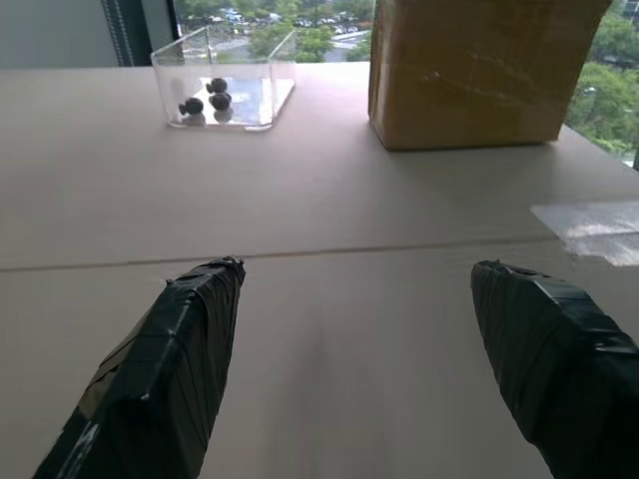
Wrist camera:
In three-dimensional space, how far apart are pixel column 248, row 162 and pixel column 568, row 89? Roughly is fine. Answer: 25 cm
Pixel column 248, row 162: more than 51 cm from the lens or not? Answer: no
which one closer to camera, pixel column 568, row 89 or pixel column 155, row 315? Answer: Pixel column 155, row 315 is in front.
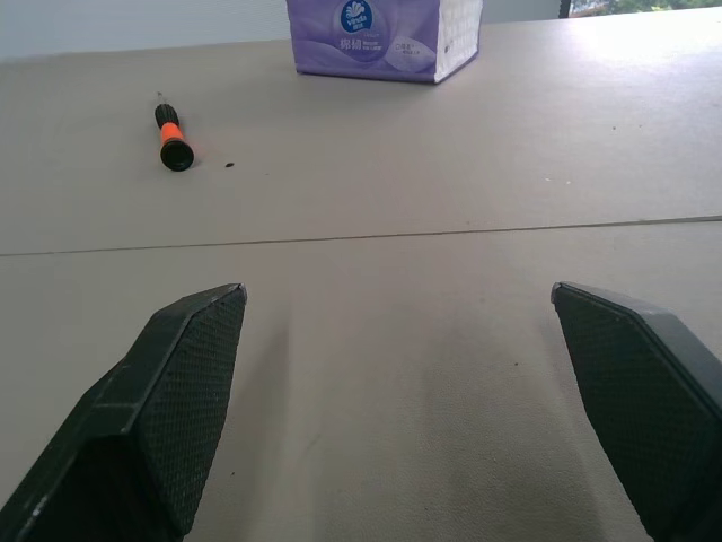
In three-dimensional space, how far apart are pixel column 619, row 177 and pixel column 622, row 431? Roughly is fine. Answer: 16 cm
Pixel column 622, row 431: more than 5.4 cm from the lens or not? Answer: yes
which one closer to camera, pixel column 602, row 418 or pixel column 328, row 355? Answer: Pixel column 602, row 418 is in front.
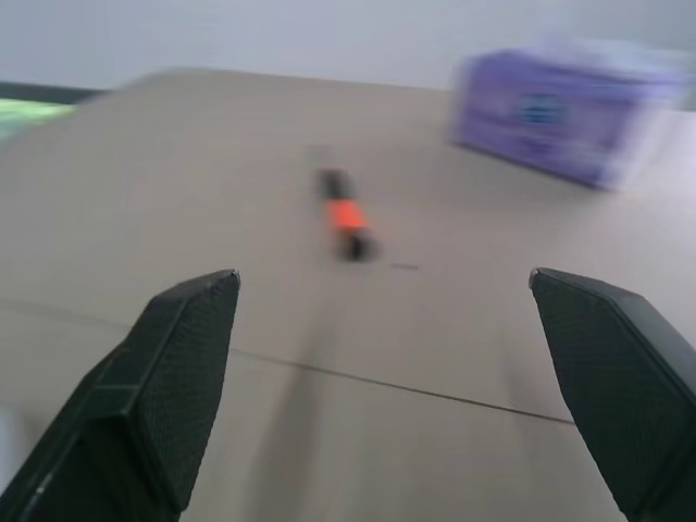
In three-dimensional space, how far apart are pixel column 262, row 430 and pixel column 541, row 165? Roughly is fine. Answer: 28 cm
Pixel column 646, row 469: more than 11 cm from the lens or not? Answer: no
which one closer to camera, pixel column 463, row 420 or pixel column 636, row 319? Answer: Pixel column 636, row 319 is in front.
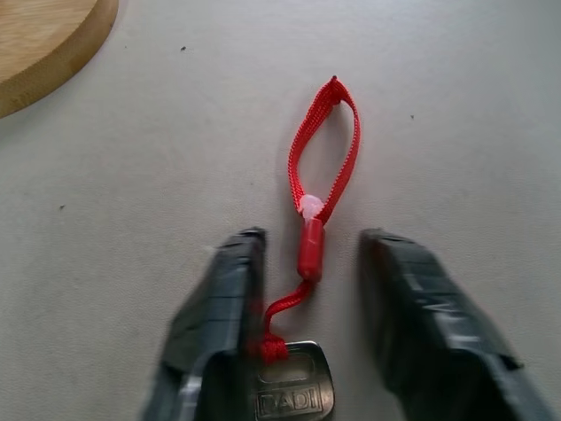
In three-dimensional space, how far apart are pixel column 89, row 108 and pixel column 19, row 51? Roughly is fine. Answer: 3 cm
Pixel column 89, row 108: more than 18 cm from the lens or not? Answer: no
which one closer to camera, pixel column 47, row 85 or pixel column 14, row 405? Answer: Pixel column 14, row 405 is in front.
